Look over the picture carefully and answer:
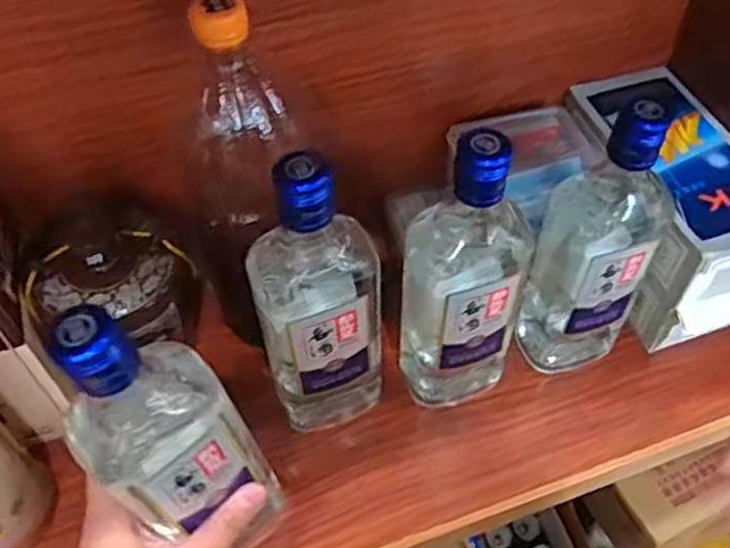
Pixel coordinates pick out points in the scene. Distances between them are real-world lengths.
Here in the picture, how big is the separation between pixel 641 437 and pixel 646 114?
10.82 inches

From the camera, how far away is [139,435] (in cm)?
34.6

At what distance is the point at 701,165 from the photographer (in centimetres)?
52.7

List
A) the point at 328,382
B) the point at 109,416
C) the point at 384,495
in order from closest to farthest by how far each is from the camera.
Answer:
the point at 109,416, the point at 328,382, the point at 384,495

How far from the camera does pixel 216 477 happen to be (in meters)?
0.40

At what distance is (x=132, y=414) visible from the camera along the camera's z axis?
0.34m

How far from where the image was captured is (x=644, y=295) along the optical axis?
1.822ft

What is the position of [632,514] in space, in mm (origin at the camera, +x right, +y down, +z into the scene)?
(386, 347, 1033)

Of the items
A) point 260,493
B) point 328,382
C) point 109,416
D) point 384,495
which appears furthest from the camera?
point 384,495

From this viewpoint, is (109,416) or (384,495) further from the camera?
(384,495)

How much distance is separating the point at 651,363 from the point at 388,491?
9.06 inches

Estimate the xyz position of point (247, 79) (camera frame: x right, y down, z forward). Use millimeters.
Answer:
(-64, -106, 400)

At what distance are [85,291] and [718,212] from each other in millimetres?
427

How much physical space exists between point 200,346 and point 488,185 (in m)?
0.28

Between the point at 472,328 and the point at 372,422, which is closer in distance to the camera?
the point at 472,328

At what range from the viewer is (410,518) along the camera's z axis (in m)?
0.52

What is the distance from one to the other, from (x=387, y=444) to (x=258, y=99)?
0.27m

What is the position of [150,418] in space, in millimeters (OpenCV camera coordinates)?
(-100, 68, 347)

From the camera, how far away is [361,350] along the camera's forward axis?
47.0 cm

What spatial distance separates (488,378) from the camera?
552 mm

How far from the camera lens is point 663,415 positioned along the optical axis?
0.56 meters

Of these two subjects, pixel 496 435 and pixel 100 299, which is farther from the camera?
pixel 496 435

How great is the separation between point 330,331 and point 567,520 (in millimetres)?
947
